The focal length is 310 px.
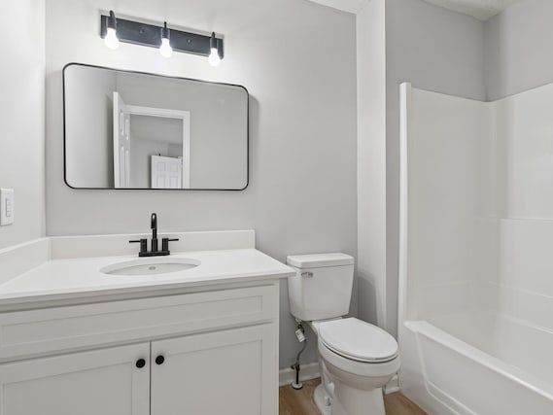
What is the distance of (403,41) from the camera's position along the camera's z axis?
6.25 ft

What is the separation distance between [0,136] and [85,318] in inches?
27.6

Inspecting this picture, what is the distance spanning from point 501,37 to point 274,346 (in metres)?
2.43

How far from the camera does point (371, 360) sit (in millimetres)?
1323

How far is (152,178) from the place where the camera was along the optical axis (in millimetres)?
1630

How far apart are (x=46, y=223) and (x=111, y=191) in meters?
0.31

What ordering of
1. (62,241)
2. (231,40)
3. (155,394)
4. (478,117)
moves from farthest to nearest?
(478,117) > (231,40) > (62,241) > (155,394)

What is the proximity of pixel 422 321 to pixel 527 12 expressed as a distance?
2.01 metres

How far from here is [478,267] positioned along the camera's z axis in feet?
6.85

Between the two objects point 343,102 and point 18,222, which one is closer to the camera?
point 18,222

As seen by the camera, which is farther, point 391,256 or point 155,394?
point 391,256

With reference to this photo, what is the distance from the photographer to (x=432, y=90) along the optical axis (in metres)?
1.99

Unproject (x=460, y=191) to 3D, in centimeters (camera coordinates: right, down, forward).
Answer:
(121, -10, 204)

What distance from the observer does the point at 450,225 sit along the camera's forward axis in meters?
2.01

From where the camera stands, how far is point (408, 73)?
1.92 meters

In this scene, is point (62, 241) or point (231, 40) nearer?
point (62, 241)

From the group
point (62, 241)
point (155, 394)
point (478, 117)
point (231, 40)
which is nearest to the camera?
point (155, 394)

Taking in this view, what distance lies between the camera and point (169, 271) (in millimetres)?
1521

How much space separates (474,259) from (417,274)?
0.51m

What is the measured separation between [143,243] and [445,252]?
180cm

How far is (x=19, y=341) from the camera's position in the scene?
3.11 ft

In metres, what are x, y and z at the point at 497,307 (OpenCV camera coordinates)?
(1.44, 0.65, 2.02)

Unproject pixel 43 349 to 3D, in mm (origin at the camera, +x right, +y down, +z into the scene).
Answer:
(-721, 439, 971)
